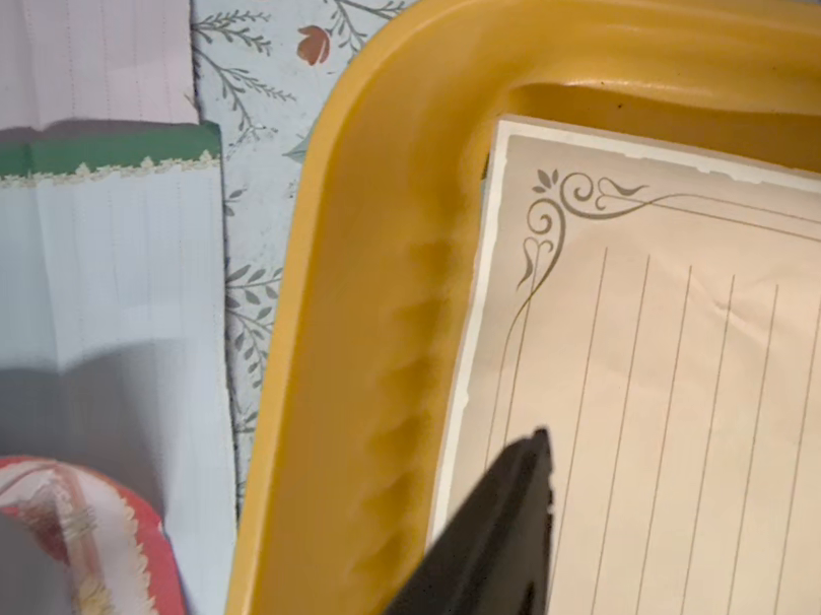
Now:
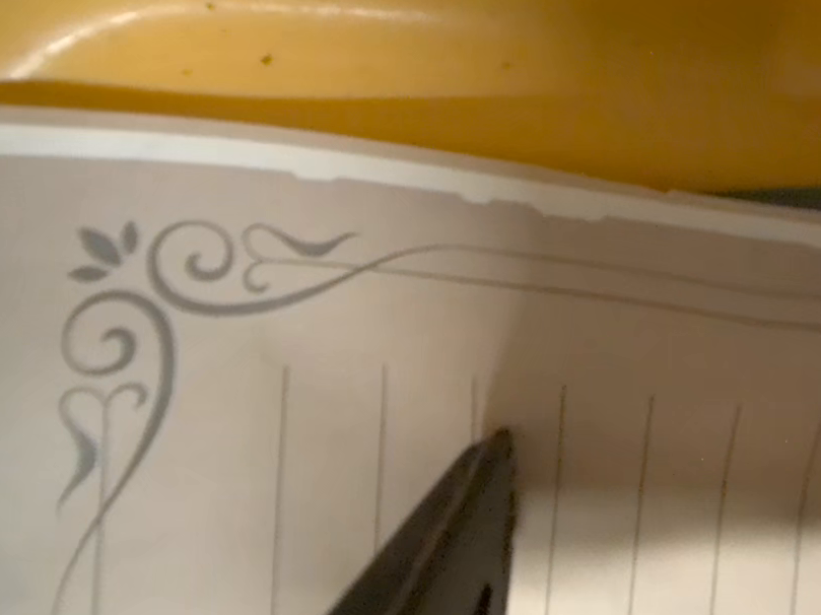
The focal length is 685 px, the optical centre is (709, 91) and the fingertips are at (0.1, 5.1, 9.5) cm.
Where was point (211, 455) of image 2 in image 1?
[580, 284]
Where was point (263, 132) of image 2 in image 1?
[614, 135]
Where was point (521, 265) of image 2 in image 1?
[718, 206]
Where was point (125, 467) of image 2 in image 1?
[542, 276]
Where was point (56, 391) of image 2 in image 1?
[522, 237]
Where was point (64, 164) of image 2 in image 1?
[536, 141]
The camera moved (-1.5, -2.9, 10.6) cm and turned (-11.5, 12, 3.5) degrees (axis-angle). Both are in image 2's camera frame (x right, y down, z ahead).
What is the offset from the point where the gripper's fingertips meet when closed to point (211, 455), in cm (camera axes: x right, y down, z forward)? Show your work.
Match in image 1: (580, 284)
Lens distortion: small
With the camera's turn undone = (580, 284) rotated by (11.5, -12, -3.5) degrees = (439, 161)
Disparity in y = 161 − 455 = -294 px
Pixels from centre = 161 − 91 = 70 px
Depth = (focal length × move down − pixels from centre × move ahead) ÷ disparity = (685 × (-2.9) − 70 × 10.6) ÷ (-294) = (-1986.5 − 742) ÷ (-294) = -2728.5 ÷ (-294) = 9.3 cm
Right of the camera ≈ -6.8 cm
Down from the camera ≈ 4.6 cm
Offset = (right, down, depth) − fingertips = (-6.8, 4.6, 9.3) − (0.1, 5.1, 9.5) = (-6.9, -0.5, -0.2) cm
Is that point where the fingertips would close? no
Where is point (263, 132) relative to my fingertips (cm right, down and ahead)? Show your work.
Match in image 1: (614, 135)
Lens distortion: small
With the camera's turn undone = (614, 135) rotated by (11.5, -12, -3.5) degrees = (458, 6)
Disparity in x = 458 − 263 = 195 px
Pixels from centre = 458 − 709 = -251 px
Depth = (focal length × move right − pixels from centre × move ahead) ÷ disparity = (685 × (-1.5) − (-251) × 10.6) ÷ 195 = (-1027.5 − (-2660.6)) ÷ 195 = 1633.1 ÷ 195 = 8.4 cm
Right of the camera = (x − centre x) × depth ÷ focal length = (263 − 709) × 8.4 ÷ 685 = -5.5 cm
Down from the camera = (y − centre y) × depth ÷ focal length = (132 − 91) × 8.4 ÷ 685 = 0.5 cm
Offset = (right, down, depth) − fingertips = (-5.5, 0.5, 8.4) − (0.1, 5.1, 9.5) = (-5.6, -4.6, -1.1) cm
Is that point where the fingertips would close? no
